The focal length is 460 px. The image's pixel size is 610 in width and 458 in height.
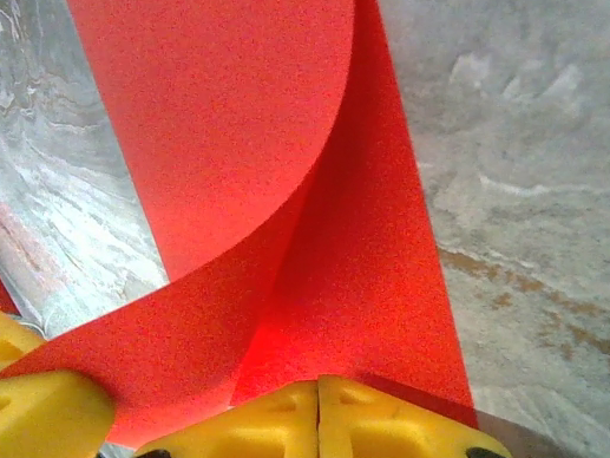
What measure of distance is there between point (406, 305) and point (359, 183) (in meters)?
0.023

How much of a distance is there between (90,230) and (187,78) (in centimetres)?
11.9

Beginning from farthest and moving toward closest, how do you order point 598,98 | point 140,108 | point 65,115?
point 65,115, point 140,108, point 598,98

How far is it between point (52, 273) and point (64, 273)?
2.6 centimetres

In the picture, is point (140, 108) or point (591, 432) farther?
point (140, 108)

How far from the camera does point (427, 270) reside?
0.075 metres

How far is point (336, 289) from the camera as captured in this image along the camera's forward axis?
0.090 m

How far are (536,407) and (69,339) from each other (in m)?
0.076

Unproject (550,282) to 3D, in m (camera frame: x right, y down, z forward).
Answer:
(0.033, 0.007, 0.062)

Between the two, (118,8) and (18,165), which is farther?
(18,165)

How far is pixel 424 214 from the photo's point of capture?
0.235ft

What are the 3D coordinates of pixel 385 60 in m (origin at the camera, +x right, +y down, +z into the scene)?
(0.012, -0.025, 0.067)

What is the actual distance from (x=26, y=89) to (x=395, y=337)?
0.617 ft

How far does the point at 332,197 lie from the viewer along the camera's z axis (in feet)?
0.272

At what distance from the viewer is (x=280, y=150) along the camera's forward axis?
0.090m

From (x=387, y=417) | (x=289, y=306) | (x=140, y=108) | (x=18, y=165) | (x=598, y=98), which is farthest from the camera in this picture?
(x=18, y=165)

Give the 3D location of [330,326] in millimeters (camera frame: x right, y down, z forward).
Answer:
(5, 20, 95)

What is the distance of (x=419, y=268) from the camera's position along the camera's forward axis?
7.6cm

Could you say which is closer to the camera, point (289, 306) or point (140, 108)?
point (289, 306)

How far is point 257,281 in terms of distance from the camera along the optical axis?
0.291 feet

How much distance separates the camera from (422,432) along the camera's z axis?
0.069 metres

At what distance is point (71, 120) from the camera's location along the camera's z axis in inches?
6.61

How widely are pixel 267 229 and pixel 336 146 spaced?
20 millimetres
